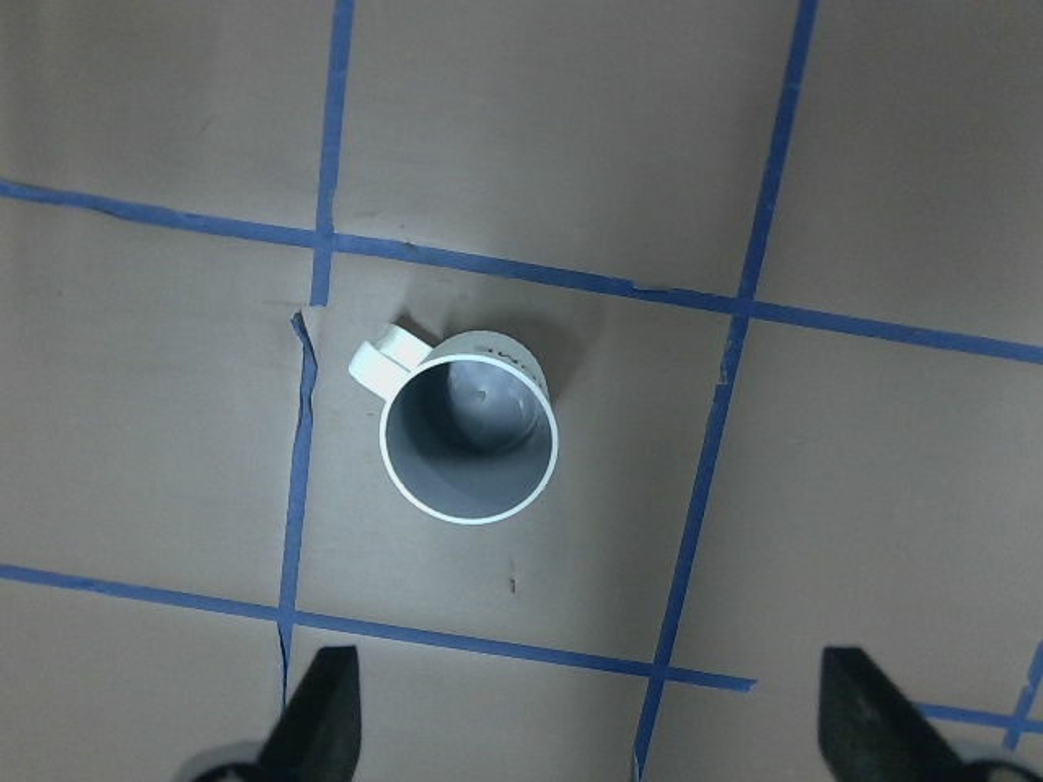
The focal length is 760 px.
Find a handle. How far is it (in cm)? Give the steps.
Position in the image: (382, 365)
Edge pixels: (367, 342), (408, 375)
Apparent size = sqrt((408 - 367)**2 + (375 - 342)**2) = 53 px
True size ~ 2.6 cm
Distance = focal length * true size / apparent size = 760 * 2.6 / 53 = 37.3 cm
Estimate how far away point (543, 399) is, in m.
0.35
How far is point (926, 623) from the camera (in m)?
0.48
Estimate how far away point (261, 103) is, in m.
0.41
